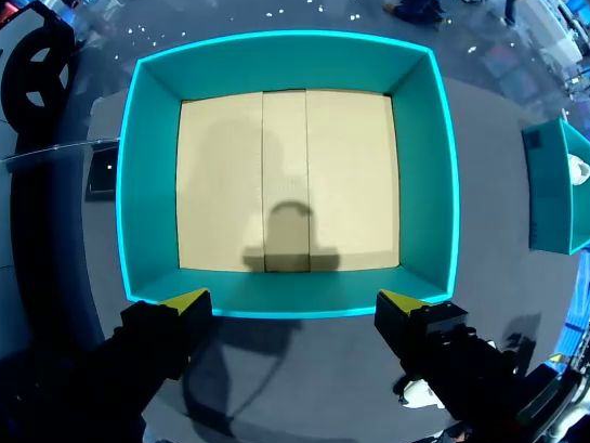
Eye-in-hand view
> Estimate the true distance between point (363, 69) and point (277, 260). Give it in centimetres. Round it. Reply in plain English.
The actual distance between point (363, 69) and point (277, 260) is close to 30 cm.
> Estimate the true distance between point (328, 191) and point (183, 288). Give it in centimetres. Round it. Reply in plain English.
The actual distance between point (328, 191) and point (183, 288) is close to 24 cm.
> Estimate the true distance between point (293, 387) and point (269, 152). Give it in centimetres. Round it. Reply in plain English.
The actual distance between point (293, 387) and point (269, 152) is close to 42 cm.
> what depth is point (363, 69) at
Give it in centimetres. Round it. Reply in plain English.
From where the picture was taken, point (363, 69) is about 25 cm away.
